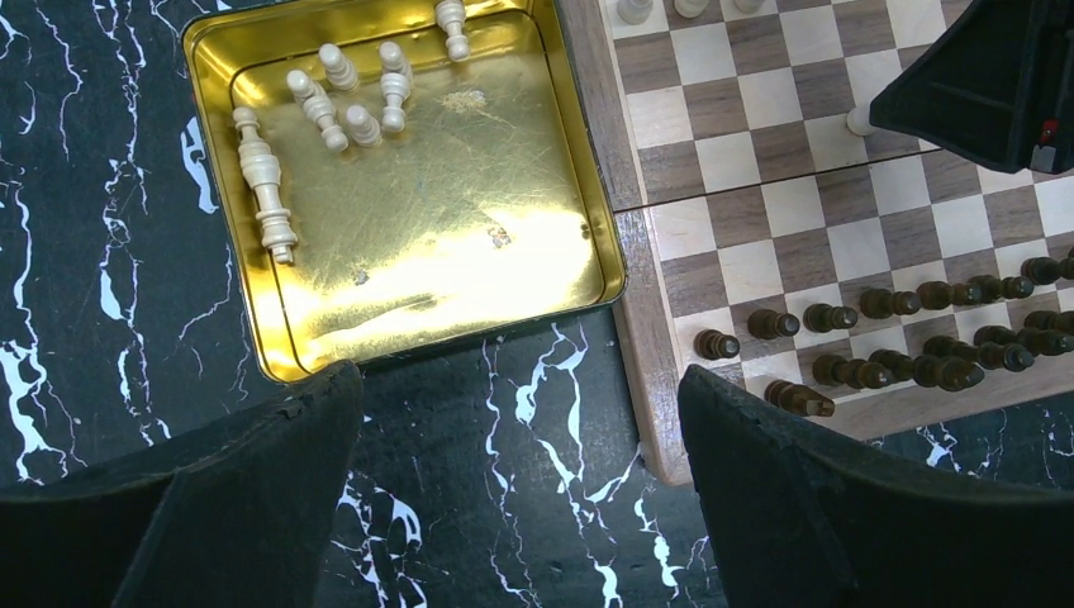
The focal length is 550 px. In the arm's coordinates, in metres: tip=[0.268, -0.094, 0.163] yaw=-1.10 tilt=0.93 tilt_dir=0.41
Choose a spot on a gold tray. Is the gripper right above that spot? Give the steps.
Gold tray: at (452, 224)
Spot straight below the gripper: (499, 354)
Gap right in the image ≈ -0.025 m
Gap up in the image ≈ 0.069 m
Image right, in the arm's axes = (cos(yaw), sin(yaw)) = (cos(-1.10), sin(-1.10)) = (0.454, -0.891)
Image up, in the arm's axes = (-sin(yaw), cos(yaw)) = (0.891, 0.454)
Move = gap right * image right + gap up * image up = -0.025 * (0.454, -0.891) + 0.069 * (0.891, 0.454) = (0.050, 0.054) m
Goal = tip + move = (0.268, -0.094) + (0.050, 0.054) = (0.318, -0.040) m
Distance to move = sqrt(0.050^2 + 0.054^2) = 0.074 m
Lined up (within 0.02 m)? 0.074 >= 0.02, so no
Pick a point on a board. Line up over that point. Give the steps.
Board: at (792, 214)
Spot straight below the gripper: (499, 354)
Gap right in the image ≈ 0.152 m
Gap up in the image ≈ 0.073 m
Image right, in the arm's axes = (cos(yaw), sin(yaw)) = (cos(-1.10), sin(-1.10)) = (0.454, -0.891)
Image up, in the arm's axes = (-sin(yaw), cos(yaw)) = (0.891, 0.454)
Move = gap right * image right + gap up * image up = 0.152 * (0.454, -0.891) + 0.073 * (0.891, 0.454) = (0.134, -0.102) m
Goal = tip + move = (0.268, -0.094) + (0.134, -0.102) = (0.402, -0.196) m
Distance to move = sqrt(0.134^2 + (-0.102)^2) = 0.168 m
Lined up to begin with (within 0.02 m)? 0.168 >= 0.02, so no
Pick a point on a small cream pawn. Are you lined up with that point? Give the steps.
Small cream pawn: at (341, 70)
Spot straight below the gripper: (499, 354)
Gap right in the image ≈ -0.081 m
Gap up in the image ≈ 0.143 m
Image right, in the arm's axes = (cos(yaw), sin(yaw)) = (cos(-1.10), sin(-1.10)) = (0.454, -0.891)
Image up, in the arm's axes = (-sin(yaw), cos(yaw)) = (0.891, 0.454)
Move = gap right * image right + gap up * image up = -0.081 * (0.454, -0.891) + 0.143 * (0.891, 0.454) = (0.091, 0.137) m
Goal = tip + move = (0.268, -0.094) + (0.091, 0.137) = (0.359, 0.043) m
Distance to move = sqrt(0.091^2 + 0.137^2) = 0.164 m
Lined up (within 0.02 m)? 0.164 >= 0.02, so no
